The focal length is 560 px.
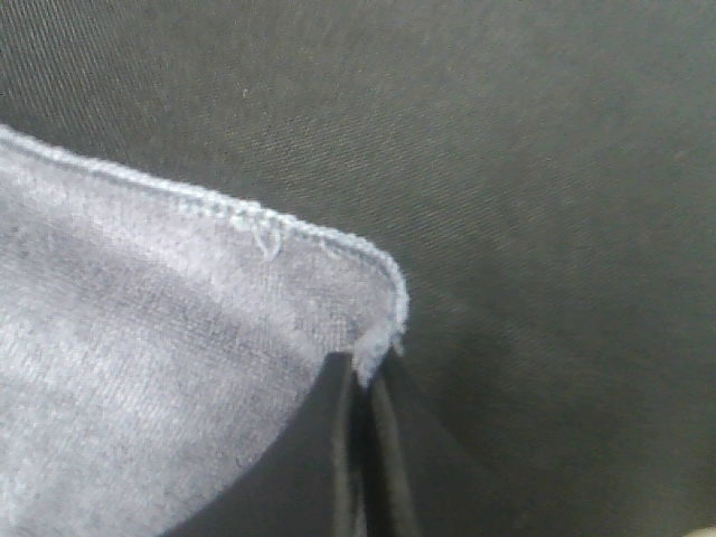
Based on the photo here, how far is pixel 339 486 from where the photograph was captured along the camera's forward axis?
2.77 inches

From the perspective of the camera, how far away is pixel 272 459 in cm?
7.7

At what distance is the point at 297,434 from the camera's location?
3.29 inches

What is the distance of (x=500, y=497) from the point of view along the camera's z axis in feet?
0.226

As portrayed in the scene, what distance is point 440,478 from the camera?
0.072 m

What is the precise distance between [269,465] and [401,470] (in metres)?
0.018

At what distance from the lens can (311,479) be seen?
0.235ft

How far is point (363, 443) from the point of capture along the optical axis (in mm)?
106

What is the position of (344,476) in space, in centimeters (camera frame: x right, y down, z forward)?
(-0.2, 3.0, 7.3)

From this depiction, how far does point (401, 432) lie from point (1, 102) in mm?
160

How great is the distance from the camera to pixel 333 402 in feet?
0.305

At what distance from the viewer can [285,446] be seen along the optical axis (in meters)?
0.080

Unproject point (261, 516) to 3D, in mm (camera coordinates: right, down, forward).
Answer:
(-11, 30, 63)

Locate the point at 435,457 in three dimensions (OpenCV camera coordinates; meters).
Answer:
(0.011, 0.029, 0.078)
